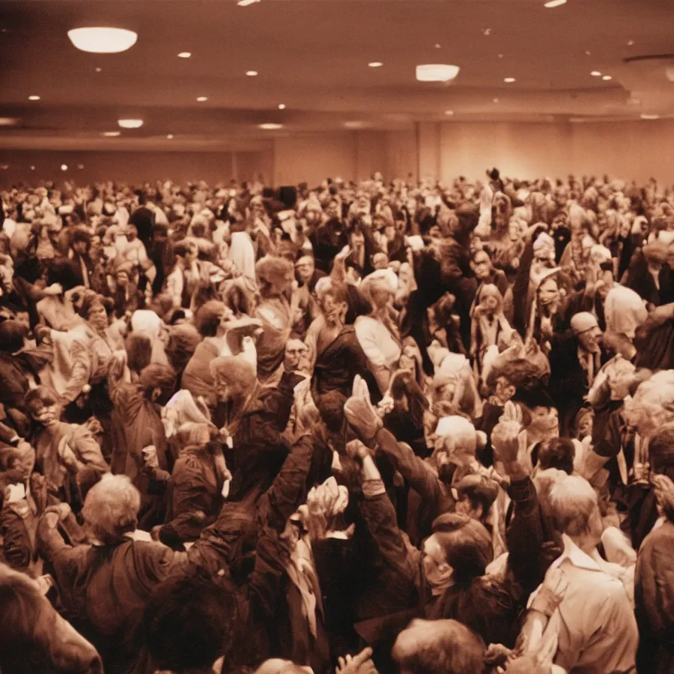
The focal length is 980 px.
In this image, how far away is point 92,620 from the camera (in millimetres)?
2885

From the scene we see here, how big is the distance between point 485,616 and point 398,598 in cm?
37

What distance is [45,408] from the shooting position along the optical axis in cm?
382

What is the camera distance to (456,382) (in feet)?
14.4

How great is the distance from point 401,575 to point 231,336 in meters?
1.82

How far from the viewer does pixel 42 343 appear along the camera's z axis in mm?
5008

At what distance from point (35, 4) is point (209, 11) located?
39.9 inches

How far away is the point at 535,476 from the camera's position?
3295 millimetres

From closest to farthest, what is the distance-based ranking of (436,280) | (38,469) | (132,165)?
1. (38,469)
2. (436,280)
3. (132,165)

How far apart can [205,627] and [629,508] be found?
6.35ft

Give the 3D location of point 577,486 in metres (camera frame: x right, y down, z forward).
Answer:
(0.70, 0.43, 2.85)

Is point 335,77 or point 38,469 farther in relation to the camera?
point 335,77

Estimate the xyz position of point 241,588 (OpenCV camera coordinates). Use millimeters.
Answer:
(-281, 744, 2898)

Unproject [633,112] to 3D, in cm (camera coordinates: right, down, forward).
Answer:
(403, -306, 1336)

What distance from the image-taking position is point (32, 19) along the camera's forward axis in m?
5.67

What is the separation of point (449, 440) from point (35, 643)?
1511mm

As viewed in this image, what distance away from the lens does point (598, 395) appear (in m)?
4.08

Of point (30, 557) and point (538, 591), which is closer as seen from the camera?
point (538, 591)

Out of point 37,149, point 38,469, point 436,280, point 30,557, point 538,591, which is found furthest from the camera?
point 37,149

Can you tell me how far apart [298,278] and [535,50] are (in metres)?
2.96

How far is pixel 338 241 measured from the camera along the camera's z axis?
8.20 meters

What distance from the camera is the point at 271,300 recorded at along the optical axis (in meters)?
5.07

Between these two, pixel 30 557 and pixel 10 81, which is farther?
pixel 10 81
